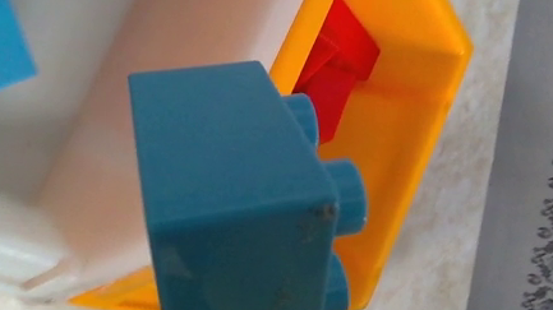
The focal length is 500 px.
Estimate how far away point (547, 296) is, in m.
0.57
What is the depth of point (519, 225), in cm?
57.5
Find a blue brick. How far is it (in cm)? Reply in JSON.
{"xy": [247, 211], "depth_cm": 5.0}
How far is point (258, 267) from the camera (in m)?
0.05
